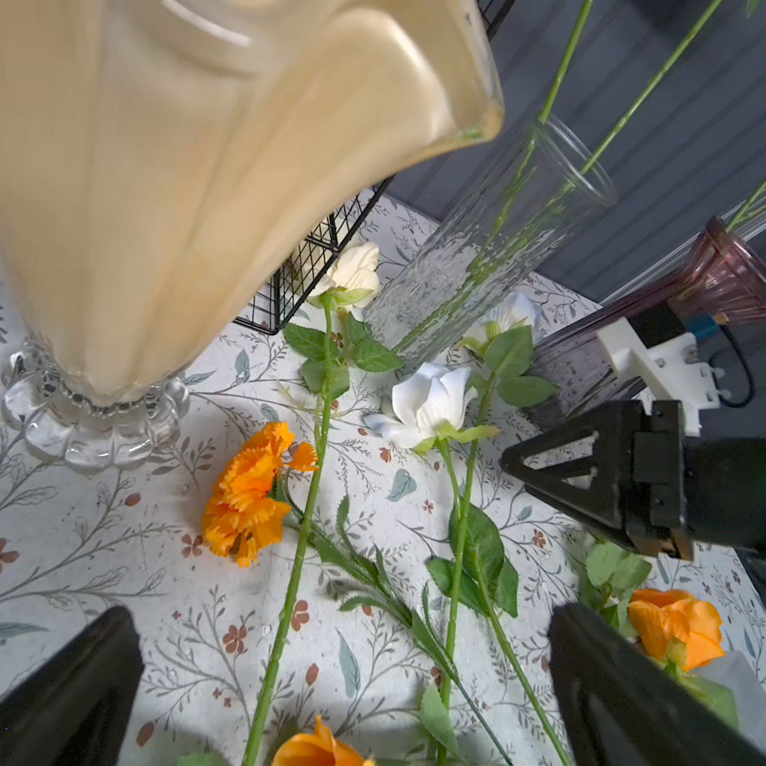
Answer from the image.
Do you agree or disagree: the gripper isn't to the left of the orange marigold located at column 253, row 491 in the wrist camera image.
agree
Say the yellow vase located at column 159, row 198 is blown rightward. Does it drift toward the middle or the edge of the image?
the middle
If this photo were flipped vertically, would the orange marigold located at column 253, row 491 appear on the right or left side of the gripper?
left
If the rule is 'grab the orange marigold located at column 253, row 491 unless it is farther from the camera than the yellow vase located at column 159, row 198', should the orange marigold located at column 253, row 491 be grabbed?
no
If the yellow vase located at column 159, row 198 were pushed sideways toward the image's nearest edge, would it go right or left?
left
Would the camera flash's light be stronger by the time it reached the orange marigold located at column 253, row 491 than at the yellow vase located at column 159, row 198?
no
